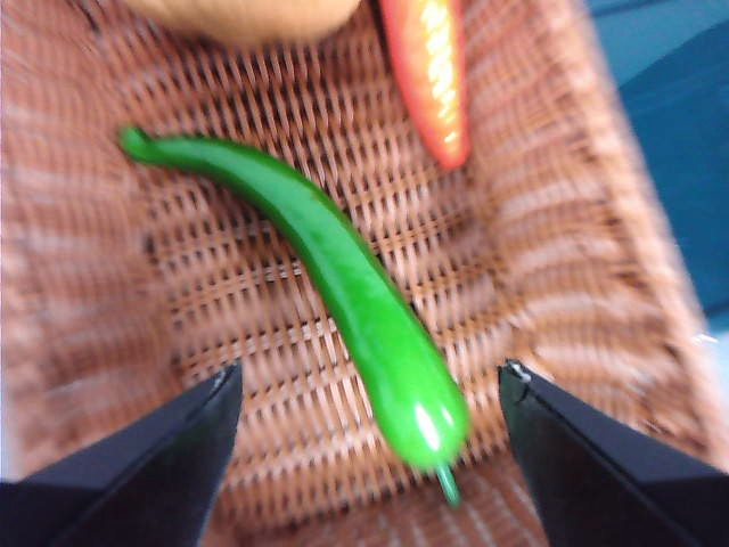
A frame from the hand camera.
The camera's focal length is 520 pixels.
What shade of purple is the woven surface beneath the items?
The woven surface isn't purple; it is a pinkish brown.

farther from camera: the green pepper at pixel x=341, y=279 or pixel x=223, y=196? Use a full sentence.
Between pixel x=223, y=196 and the green pepper at pixel x=341, y=279, the one that lies farther from the camera is pixel x=223, y=196.

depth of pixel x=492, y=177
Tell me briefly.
Pixel x=492, y=177 appears at a camera distance of 207 millimeters.

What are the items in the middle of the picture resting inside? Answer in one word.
Basket

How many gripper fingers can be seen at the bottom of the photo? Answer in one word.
Two

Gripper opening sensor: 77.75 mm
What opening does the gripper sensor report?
77.75 mm

